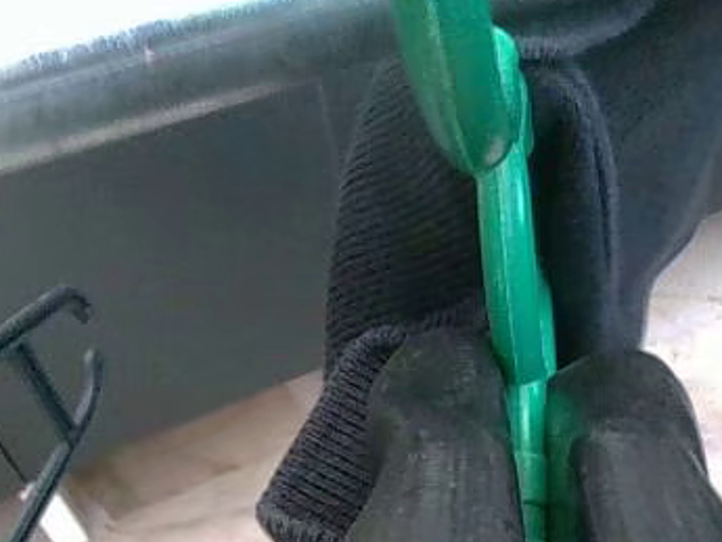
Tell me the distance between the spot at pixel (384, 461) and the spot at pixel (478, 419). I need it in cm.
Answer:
1.0 cm
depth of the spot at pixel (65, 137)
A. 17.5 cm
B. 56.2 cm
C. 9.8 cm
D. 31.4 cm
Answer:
C.
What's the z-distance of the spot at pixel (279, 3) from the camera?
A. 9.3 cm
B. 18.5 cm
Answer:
A.
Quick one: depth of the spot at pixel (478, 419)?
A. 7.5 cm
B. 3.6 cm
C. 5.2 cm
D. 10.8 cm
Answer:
A.
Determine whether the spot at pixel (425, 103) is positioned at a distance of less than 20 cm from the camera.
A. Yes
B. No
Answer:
A.
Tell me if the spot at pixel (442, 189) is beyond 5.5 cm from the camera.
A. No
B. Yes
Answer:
B.
